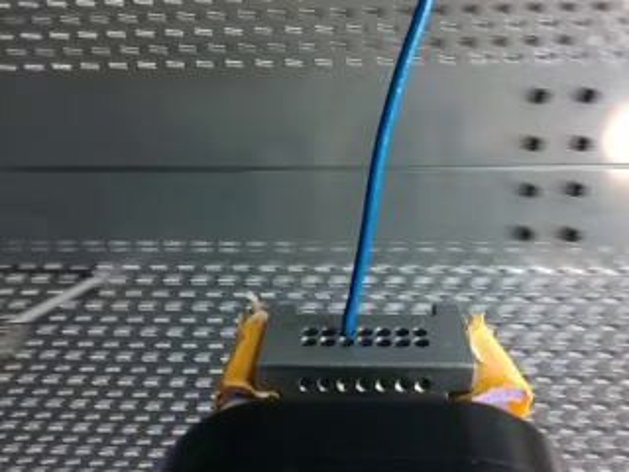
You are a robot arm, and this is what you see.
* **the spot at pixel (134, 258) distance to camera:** 0.439 m.
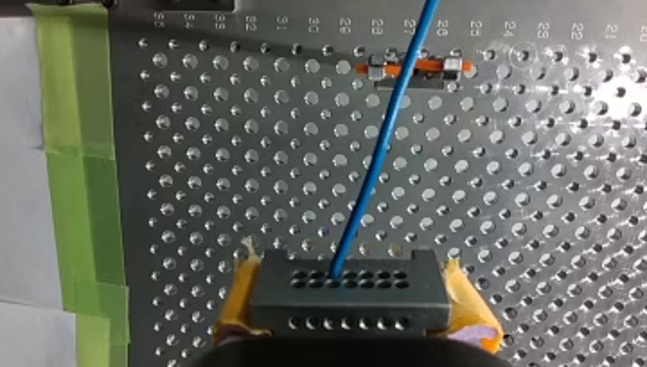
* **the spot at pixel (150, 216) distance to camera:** 0.383 m.
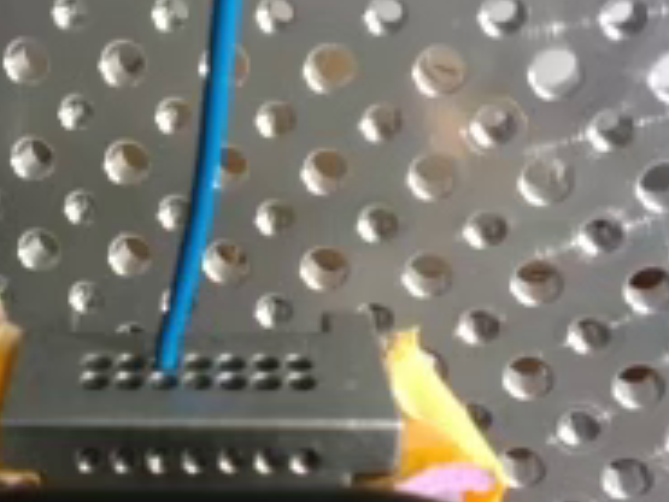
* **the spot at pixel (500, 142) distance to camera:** 0.207 m.
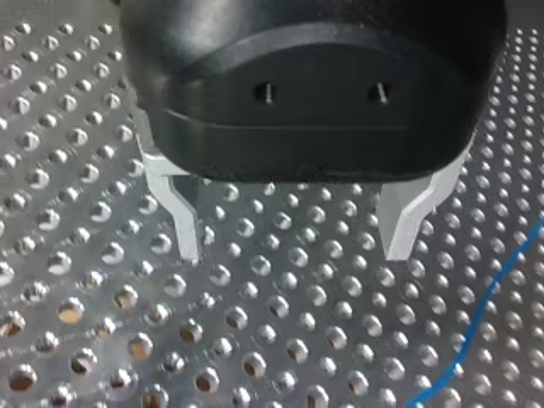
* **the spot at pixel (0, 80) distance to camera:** 0.231 m.
